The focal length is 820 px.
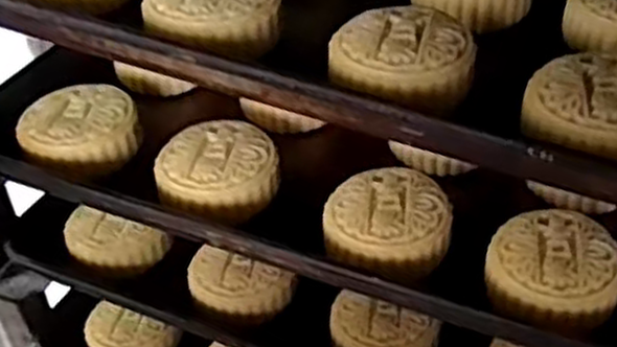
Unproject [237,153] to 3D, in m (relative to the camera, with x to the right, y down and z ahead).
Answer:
(-0.038, -0.012, 0.463)

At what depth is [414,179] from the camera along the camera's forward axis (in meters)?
0.440

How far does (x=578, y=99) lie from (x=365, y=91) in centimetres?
9.1

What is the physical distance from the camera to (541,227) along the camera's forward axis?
1.336ft

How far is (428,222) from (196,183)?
0.415 ft

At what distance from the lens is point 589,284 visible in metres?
0.378

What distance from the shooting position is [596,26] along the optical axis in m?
0.388

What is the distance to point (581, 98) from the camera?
1.062 ft

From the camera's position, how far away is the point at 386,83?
0.350 meters

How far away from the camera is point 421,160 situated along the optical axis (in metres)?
0.480

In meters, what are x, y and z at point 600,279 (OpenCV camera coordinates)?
(0.139, 0.051, 0.380)

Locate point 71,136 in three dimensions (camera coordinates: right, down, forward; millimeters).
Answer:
(-133, -22, 484)

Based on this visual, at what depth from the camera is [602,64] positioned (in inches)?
13.56

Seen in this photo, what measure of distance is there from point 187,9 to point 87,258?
8.60 inches

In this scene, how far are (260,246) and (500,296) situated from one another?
0.396 feet

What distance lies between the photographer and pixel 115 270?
0.552 m
